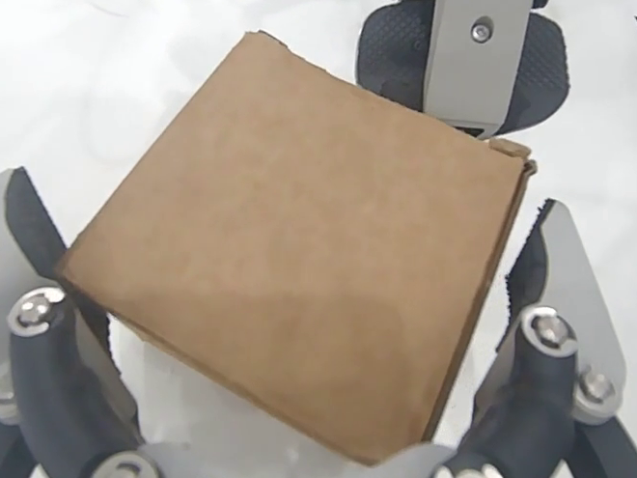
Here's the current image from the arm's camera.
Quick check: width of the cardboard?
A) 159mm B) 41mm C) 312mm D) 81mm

D) 81mm

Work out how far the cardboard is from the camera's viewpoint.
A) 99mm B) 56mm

A) 99mm

